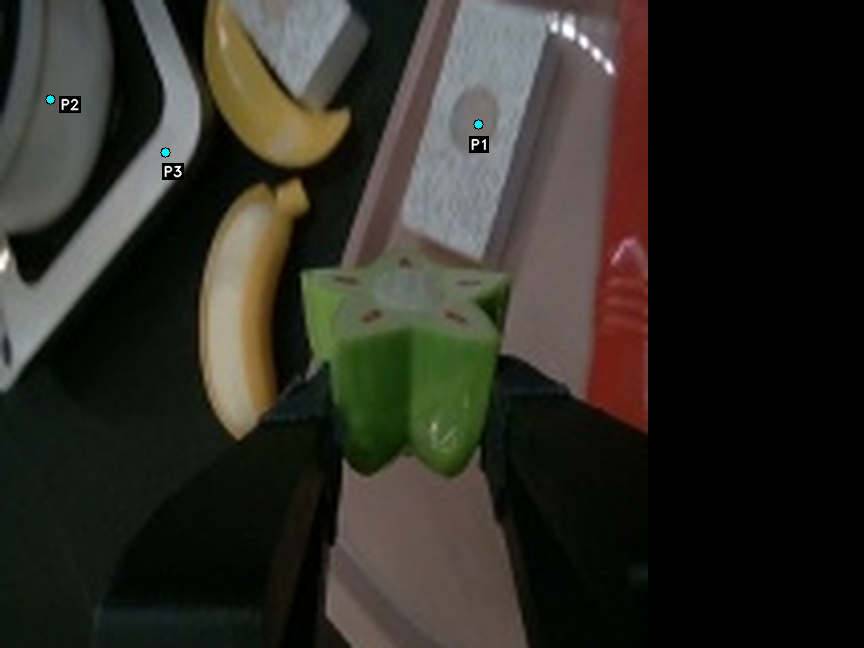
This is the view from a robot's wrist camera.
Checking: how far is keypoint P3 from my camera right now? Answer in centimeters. 30.4 centimetres
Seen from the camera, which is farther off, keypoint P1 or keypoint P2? Keypoint P2
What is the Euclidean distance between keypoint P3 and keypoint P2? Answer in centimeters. 5.0 centimetres
